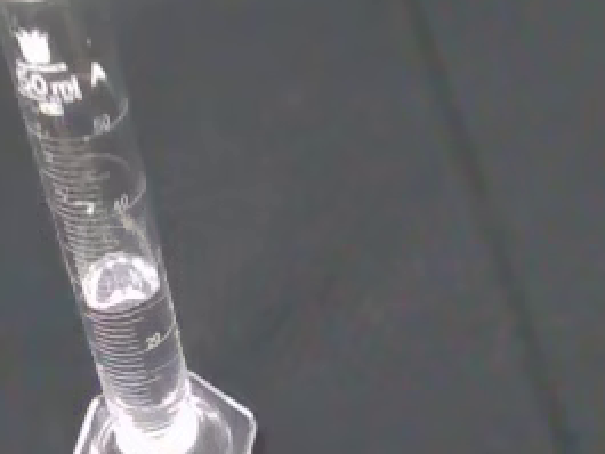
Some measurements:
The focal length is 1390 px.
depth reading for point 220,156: 54.5 cm
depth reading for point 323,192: 52.7 cm
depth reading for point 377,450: 44.7 cm
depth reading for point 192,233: 51.7 cm
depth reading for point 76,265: 37.1 cm
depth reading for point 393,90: 56.5 cm
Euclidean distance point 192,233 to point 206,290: 2.9 cm
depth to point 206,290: 49.7 cm
